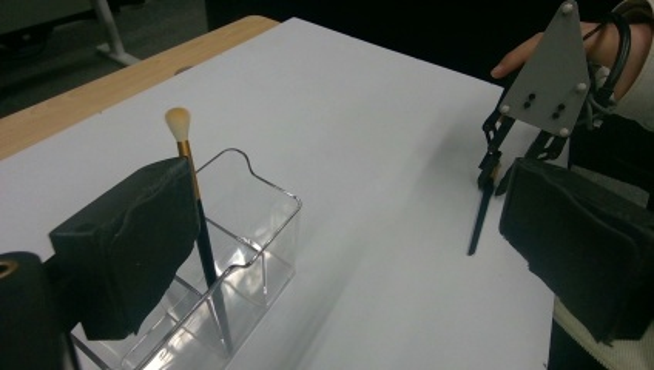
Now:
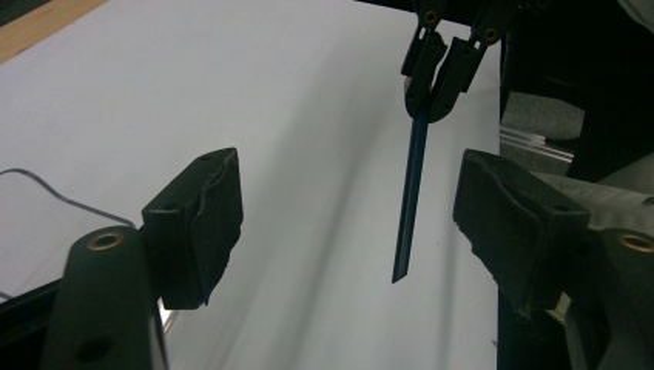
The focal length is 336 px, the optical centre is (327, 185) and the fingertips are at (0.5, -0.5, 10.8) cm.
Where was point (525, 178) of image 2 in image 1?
[601, 193]
